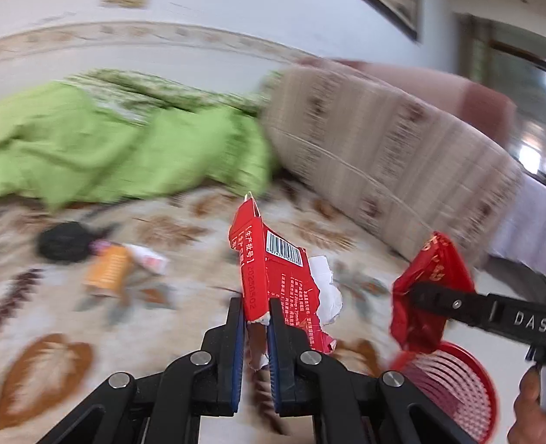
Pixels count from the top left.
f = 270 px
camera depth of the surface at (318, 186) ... 78.6 centimeters
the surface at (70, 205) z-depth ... 53.7 centimeters
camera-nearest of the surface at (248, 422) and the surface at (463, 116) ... the surface at (248, 422)
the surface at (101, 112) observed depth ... 58.0 centimeters
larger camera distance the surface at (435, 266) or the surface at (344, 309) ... the surface at (344, 309)
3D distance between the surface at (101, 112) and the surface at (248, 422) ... 77.2 centimeters
